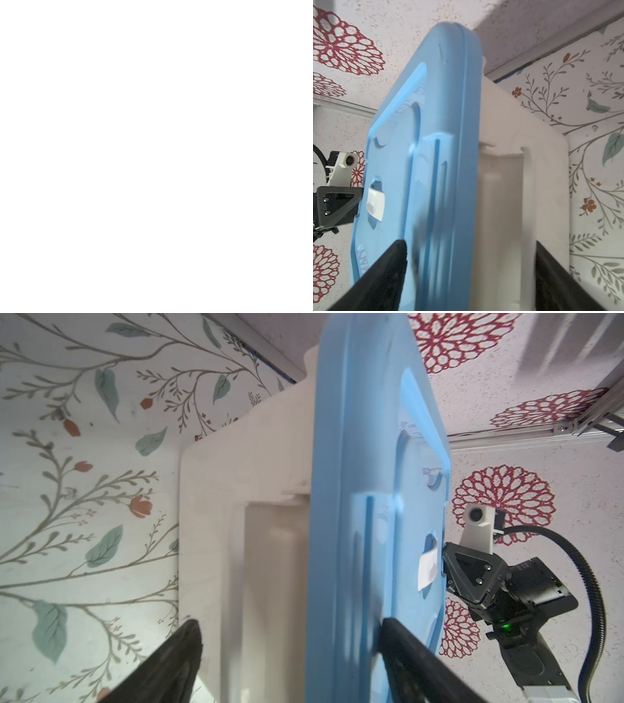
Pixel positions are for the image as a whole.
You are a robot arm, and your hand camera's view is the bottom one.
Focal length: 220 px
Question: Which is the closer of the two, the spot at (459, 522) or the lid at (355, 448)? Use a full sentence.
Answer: Between the spot at (459, 522) and the lid at (355, 448), the one closer to the camera is the lid at (355, 448).

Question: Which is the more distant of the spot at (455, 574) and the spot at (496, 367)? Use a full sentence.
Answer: Between the spot at (455, 574) and the spot at (496, 367), the greater distance from the camera belongs to the spot at (496, 367).

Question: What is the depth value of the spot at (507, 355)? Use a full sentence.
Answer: From the lens, the spot at (507, 355) is about 330 mm away.

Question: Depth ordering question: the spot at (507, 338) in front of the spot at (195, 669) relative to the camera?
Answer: No.

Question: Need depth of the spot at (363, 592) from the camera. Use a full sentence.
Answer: From where the picture was taken, the spot at (363, 592) is about 74 mm away.

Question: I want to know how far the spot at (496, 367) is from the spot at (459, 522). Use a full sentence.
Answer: The distance from the spot at (496, 367) to the spot at (459, 522) is 450 mm.

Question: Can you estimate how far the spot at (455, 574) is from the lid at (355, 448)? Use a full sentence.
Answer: The 3D distance between the lid at (355, 448) and the spot at (455, 574) comes to 325 mm.

